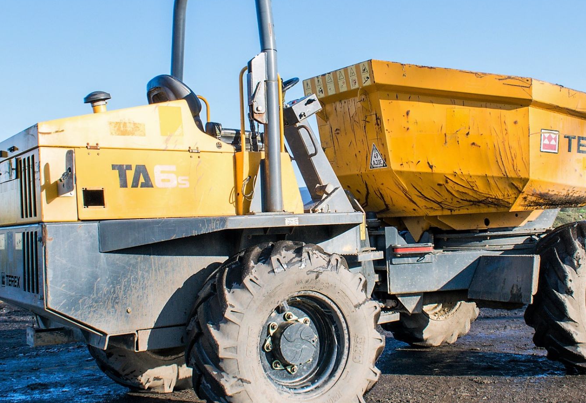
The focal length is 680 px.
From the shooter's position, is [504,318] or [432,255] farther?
[504,318]

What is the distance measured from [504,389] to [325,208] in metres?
2.04

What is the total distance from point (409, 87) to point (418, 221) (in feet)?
4.94

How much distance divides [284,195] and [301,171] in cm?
62

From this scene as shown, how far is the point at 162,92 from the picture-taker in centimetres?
471

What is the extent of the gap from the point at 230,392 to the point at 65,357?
4.46 m

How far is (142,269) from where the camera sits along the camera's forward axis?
4.21 m

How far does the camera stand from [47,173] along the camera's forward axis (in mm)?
3990

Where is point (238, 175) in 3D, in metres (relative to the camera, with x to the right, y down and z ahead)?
(-0.36, -0.17, 4.53)

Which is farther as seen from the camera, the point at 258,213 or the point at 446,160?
the point at 446,160

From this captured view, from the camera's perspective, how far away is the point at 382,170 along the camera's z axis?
578 cm

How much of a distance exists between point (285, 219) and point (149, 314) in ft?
3.31

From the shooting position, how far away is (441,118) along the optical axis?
5.70 metres

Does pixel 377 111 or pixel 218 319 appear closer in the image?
pixel 218 319

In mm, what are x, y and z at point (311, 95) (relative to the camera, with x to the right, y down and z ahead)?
(136, -788, 5055)

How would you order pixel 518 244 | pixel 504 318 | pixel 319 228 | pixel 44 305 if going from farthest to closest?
pixel 504 318 → pixel 518 244 → pixel 319 228 → pixel 44 305

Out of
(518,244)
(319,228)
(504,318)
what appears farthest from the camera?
(504,318)

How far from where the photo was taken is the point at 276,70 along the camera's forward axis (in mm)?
4495

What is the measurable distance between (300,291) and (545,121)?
3.14 metres

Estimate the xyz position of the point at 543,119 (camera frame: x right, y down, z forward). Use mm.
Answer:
(2261, -736, 6028)

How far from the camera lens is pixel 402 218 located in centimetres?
661

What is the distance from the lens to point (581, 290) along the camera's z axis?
5.72 m

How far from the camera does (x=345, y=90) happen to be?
18.8 feet
